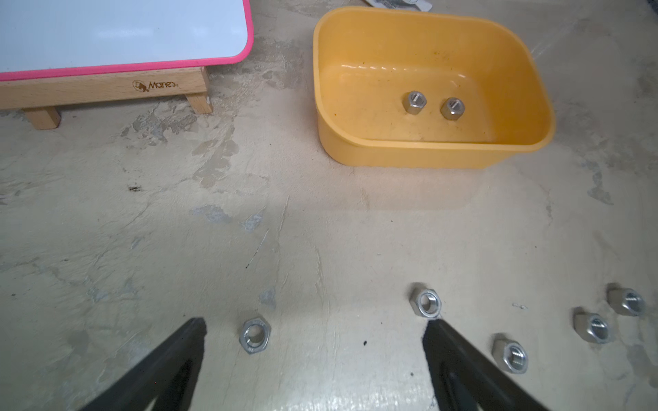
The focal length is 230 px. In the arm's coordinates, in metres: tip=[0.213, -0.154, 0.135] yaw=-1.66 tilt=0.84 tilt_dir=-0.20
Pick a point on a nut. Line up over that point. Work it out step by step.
Nut: pixel (254, 334)
Going straight down, the gripper lands at: (304, 310)
Gap right in the image ≈ -0.042 m
Gap up in the image ≈ -0.017 m
Image right, in the arm's axes = (cos(yaw), sin(yaw)) = (cos(-1.66), sin(-1.66)) = (-0.089, -0.996)
Image up, in the arm's axes = (-sin(yaw), cos(yaw)) = (0.996, -0.089)
Move = gap right × image right + gap up × image up = -0.042 × (-0.089, -0.996) + (-0.017) × (0.996, -0.089) = (-0.013, 0.043) m
Target = tip + move = (0.213, -0.154) + (-0.013, 0.043) = (0.200, -0.111) m
Distance to move = √((-0.013)² + 0.043²) = 0.045 m
Already lined up (within 0.02 m)? 0.045 ≥ 0.02, so no
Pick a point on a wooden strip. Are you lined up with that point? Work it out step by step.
Wooden strip: pixel (135, 84)
Going straight down, the gripper lands at: (304, 310)
Gap right in the image ≈ -0.156 m
Gap up in the image ≈ 0.178 m
Image right, in the arm's axes = (cos(yaw), sin(yaw)) = (cos(-1.66), sin(-1.66)) = (-0.089, -0.996)
Image up, in the arm's axes = (-sin(yaw), cos(yaw)) = (0.996, -0.089)
Move = gap right × image right + gap up × image up = -0.156 × (-0.089, -0.996) + 0.178 × (0.996, -0.089) = (0.191, 0.140) m
Target = tip + move = (0.213, -0.154) + (0.191, 0.140) = (0.404, -0.014) m
Distance to move = √(0.191² + 0.140²) = 0.237 m
Lined up (within 0.02 m)? 0.237 ≥ 0.02, so no
